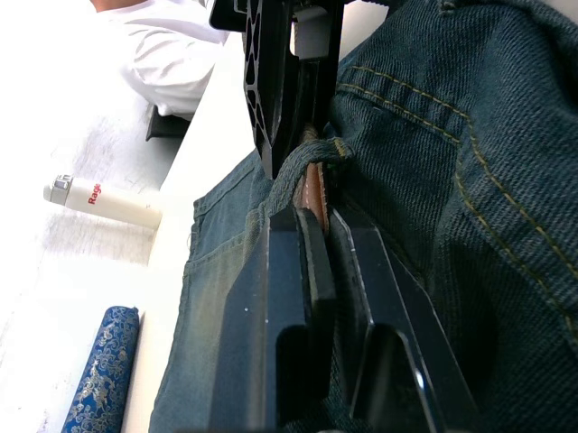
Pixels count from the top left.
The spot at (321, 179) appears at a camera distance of 105 mm.
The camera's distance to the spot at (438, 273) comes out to 84 mm.
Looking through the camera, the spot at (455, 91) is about 104 mm away.
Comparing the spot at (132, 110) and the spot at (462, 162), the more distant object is the spot at (132, 110).
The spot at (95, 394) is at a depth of 495 mm.
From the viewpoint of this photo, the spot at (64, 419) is 512 mm away.
